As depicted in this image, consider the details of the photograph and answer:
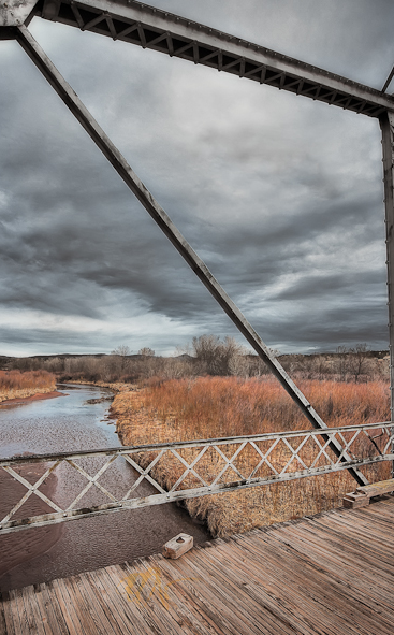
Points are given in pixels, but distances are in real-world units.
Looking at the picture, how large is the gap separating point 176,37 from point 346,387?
46.1ft

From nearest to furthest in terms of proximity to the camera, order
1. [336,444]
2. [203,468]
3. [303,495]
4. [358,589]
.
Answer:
[358,589] < [336,444] < [303,495] < [203,468]

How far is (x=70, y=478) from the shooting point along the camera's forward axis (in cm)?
1292

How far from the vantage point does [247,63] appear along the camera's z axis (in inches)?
229

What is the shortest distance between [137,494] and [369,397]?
957 centimetres

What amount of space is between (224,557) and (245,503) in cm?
482

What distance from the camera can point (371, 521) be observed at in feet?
17.3

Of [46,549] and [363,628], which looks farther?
[46,549]

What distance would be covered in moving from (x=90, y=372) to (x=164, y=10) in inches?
1725

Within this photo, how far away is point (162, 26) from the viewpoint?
5071 millimetres

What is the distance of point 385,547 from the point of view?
4501 millimetres

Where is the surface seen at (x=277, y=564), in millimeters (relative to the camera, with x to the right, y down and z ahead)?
(894, 2757, 4021)

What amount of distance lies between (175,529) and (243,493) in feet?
6.27

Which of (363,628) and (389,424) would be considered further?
(389,424)

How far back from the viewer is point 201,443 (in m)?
4.44

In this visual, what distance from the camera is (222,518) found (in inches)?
318

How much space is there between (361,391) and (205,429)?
661cm

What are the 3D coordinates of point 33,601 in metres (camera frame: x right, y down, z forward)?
(-1.49, 2.59, 3.28)

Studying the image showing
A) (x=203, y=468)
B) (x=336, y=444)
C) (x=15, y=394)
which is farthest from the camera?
(x=15, y=394)

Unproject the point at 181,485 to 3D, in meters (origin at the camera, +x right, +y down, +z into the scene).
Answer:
(-0.45, 4.95, 10.67)

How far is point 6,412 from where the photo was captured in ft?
76.1

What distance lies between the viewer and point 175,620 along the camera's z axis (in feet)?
10.1

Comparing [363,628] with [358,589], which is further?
[358,589]
